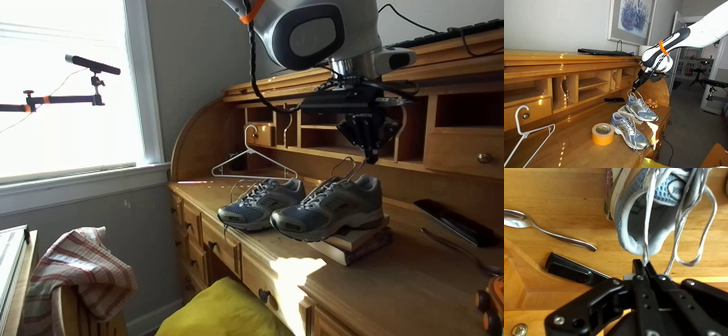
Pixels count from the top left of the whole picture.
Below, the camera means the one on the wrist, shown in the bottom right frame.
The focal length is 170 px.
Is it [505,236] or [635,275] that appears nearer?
[635,275]

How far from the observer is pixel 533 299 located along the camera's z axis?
18.06 inches

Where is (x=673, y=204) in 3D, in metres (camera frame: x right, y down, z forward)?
(0.055, -0.046, 0.167)

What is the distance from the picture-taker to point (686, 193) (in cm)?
16.0

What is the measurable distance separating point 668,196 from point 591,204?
0.192 metres

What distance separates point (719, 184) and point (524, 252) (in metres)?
0.424

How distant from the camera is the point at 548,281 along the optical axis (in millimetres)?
447

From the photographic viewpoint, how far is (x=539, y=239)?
37.1 cm

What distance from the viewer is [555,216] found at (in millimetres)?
336

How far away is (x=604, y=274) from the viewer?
44.2 centimetres

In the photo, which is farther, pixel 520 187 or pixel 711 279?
pixel 711 279

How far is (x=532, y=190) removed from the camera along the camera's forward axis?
0.296 meters

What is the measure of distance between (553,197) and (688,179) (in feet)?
0.781

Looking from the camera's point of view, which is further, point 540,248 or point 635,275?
point 540,248

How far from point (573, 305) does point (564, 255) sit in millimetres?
328

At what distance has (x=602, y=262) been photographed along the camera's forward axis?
0.430m

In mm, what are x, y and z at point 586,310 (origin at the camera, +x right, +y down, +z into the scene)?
(-16, 31, 91)
